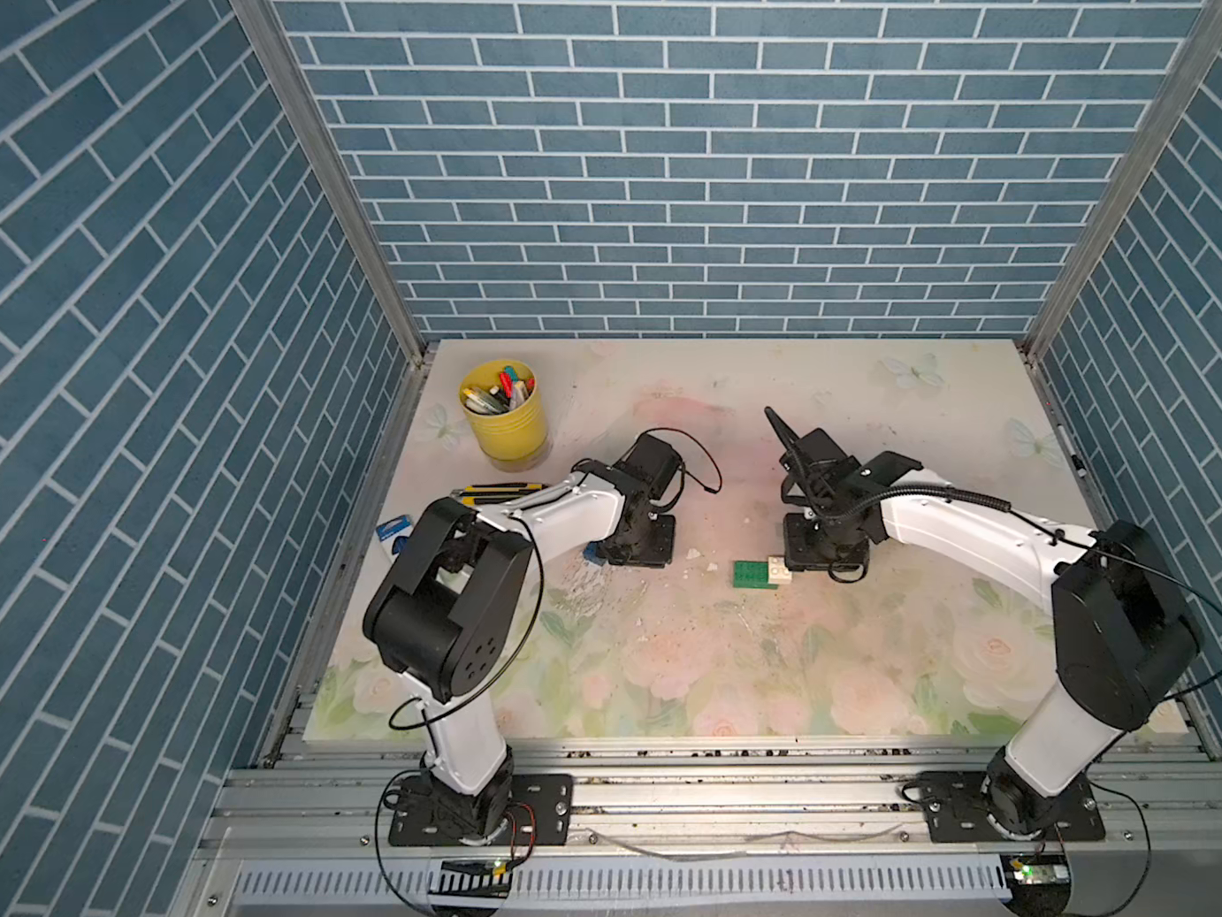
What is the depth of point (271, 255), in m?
0.86
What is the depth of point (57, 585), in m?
0.57
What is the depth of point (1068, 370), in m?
1.18
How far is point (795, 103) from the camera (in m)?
0.91
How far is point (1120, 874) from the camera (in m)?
0.74
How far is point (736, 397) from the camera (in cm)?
117.4
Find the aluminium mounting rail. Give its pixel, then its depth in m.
(663, 829), 0.745 m
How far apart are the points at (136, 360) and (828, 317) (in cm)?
99.2
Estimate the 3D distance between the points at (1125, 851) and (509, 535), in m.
0.78
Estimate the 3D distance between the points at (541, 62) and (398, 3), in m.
0.18
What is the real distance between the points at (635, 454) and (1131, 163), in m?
0.85
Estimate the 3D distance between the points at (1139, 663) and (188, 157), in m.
1.02
